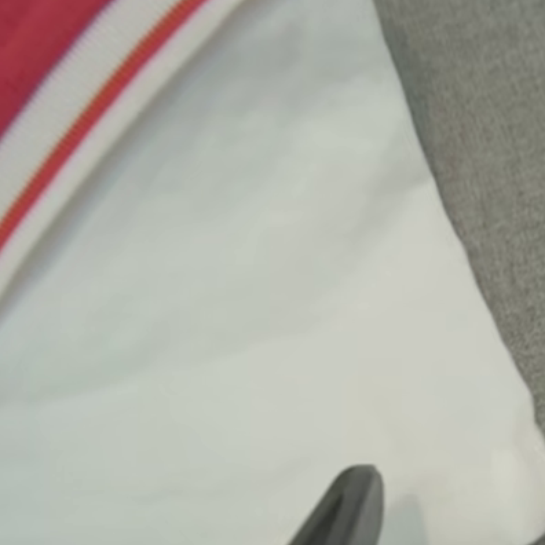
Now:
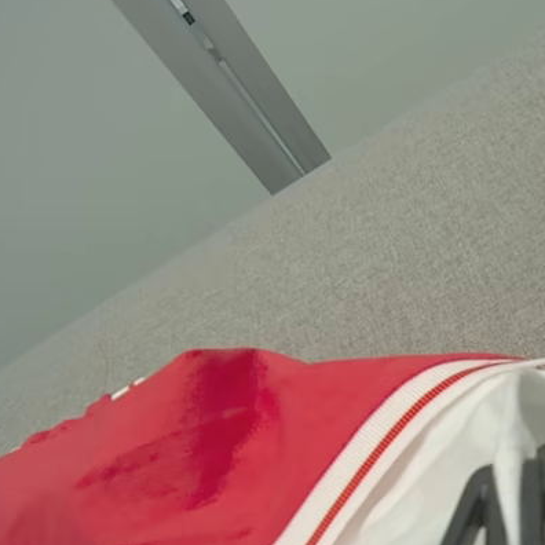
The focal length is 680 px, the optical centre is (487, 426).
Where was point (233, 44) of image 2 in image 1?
out of view
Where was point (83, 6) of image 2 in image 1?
out of view
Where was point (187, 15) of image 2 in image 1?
out of view
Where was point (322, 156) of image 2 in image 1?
out of view
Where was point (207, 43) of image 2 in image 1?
out of view
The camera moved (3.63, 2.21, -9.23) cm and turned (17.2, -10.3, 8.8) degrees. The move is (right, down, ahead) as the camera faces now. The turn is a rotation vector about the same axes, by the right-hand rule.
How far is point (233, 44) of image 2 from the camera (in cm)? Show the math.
In image 1: out of view, so can't triangulate
Estimated depth ≈ 59.0 cm
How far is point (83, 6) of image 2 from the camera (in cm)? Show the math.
In image 1: out of view, so can't triangulate
Estimated depth ≈ 54.1 cm
